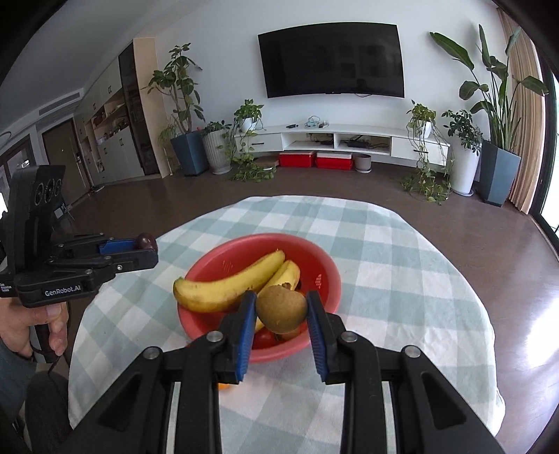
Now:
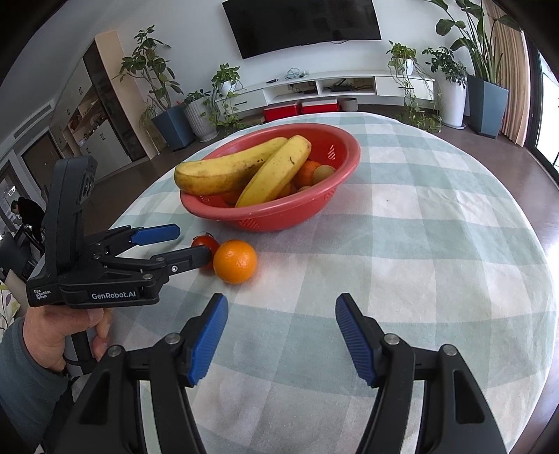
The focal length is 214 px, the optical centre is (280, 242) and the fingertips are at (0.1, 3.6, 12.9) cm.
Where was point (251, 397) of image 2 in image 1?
out of view
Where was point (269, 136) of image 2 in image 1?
[263, 250]
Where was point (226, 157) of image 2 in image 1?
[219, 282]
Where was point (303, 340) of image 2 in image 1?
[258, 439]
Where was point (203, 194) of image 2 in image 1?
[196, 312]
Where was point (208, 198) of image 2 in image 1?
[200, 316]
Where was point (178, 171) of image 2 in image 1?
[177, 290]
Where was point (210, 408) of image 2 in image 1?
out of view
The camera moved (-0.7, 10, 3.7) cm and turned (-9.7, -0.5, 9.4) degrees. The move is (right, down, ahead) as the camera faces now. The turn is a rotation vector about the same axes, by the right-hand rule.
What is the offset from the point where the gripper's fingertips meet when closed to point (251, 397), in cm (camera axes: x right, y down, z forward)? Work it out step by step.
Match in image 1: out of view, so can't triangulate
Estimated depth ≈ 11.4 cm
Right of the camera ≈ -1.9 cm
Down from the camera ≈ 10.3 cm
Offset = (right, down, depth) − fingertips = (-1.9, 10.3, 11.4) − (0.1, 3.6, 12.9) = (-2.0, 6.7, -1.5) cm
Between the fingers? no
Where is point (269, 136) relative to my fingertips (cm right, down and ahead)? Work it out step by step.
Match in image 1: (263, 250)
Lens distortion: too large to triangulate
Estimated depth ≈ 27.3 cm
Right of the camera ≈ -1.5 cm
Down from the camera ≈ -14.8 cm
Offset = (right, down, depth) − fingertips = (-1.5, -14.8, 27.3) − (0.1, 3.6, 12.9) = (-1.6, -18.4, 14.4) cm
Between the fingers? no
